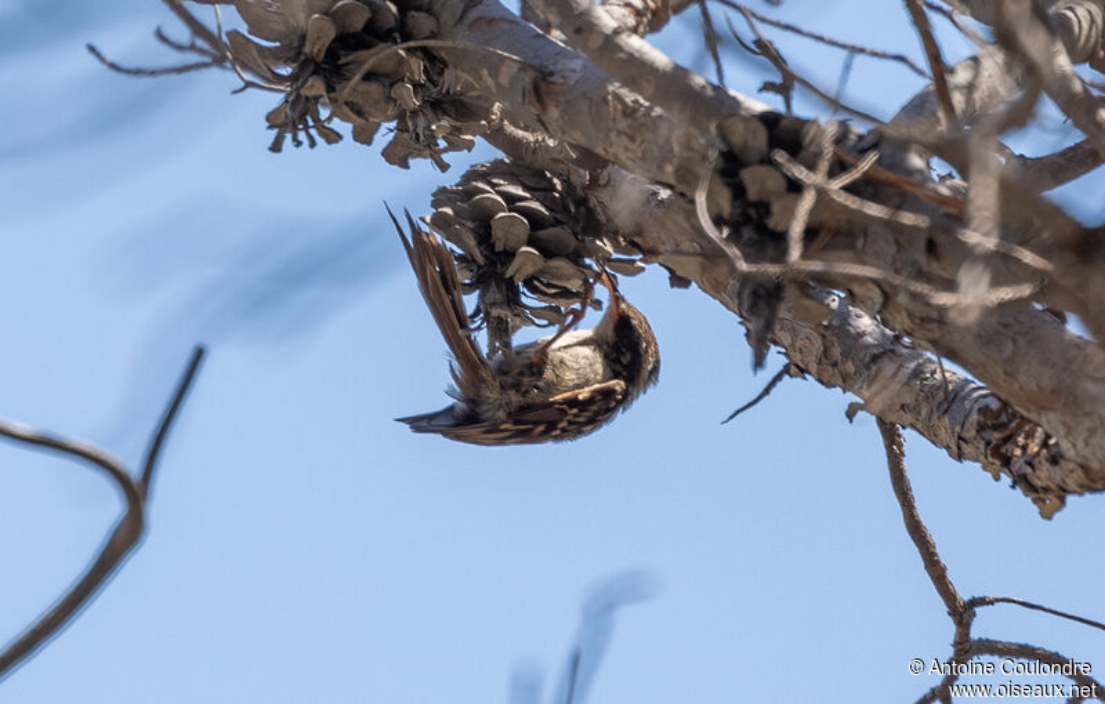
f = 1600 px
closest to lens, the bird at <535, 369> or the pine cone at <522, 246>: the pine cone
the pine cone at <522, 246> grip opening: 4.6 centimetres
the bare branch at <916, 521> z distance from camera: 43.6 centimetres
